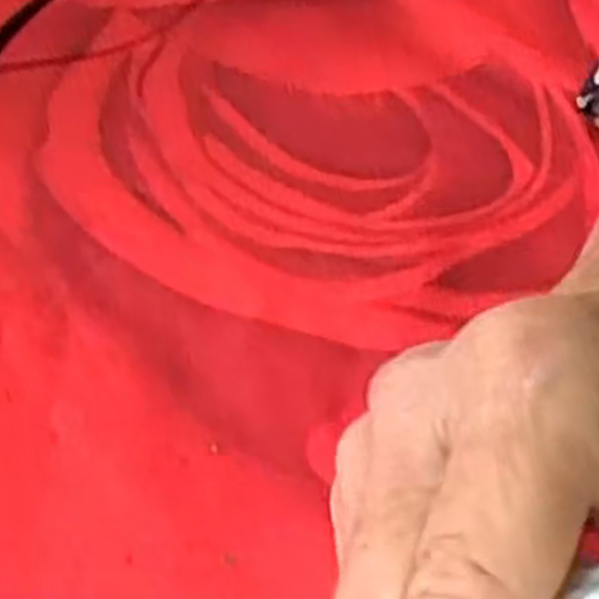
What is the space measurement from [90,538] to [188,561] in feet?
0.077

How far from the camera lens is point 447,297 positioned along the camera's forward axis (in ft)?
1.008

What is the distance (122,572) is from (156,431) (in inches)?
1.42

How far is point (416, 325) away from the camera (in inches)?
11.82

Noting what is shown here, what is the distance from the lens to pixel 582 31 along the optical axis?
0.384m

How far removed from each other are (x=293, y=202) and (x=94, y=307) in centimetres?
6.8

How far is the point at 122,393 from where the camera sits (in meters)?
0.280

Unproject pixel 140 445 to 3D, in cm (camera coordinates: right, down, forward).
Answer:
(-3.9, 3.6, 27.3)

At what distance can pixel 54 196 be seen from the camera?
320 mm

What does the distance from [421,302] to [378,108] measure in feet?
0.259

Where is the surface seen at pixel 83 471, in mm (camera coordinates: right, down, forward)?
(-52, 41, 268)

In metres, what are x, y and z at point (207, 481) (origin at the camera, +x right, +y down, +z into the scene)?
(-0.022, 0.043, 0.268)

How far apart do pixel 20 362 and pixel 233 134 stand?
10.2 centimetres

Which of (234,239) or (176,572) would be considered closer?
(176,572)

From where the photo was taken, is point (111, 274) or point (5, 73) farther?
point (5, 73)

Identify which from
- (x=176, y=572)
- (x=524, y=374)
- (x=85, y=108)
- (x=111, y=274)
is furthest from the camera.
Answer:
(x=85, y=108)

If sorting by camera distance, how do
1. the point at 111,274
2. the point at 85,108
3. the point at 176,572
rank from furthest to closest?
1. the point at 85,108
2. the point at 111,274
3. the point at 176,572

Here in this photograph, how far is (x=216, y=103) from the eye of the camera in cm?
35.0

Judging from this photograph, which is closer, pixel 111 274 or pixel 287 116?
pixel 111 274

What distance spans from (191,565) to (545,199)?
15.4 cm

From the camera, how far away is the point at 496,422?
6.68 inches

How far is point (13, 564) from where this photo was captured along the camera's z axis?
251 mm

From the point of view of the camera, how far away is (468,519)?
0.163 meters
